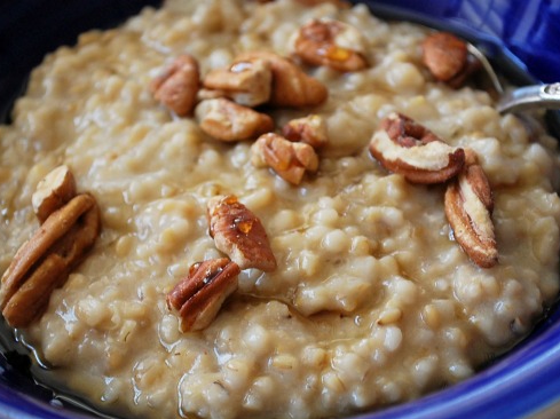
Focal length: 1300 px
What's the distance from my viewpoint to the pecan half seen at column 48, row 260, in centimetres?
25.1
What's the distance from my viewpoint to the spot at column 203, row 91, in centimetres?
27.6
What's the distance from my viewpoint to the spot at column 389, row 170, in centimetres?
25.7
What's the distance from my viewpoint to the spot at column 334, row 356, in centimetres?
23.3
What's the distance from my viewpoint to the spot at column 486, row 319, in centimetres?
23.9
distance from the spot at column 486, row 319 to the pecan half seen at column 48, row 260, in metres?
0.084
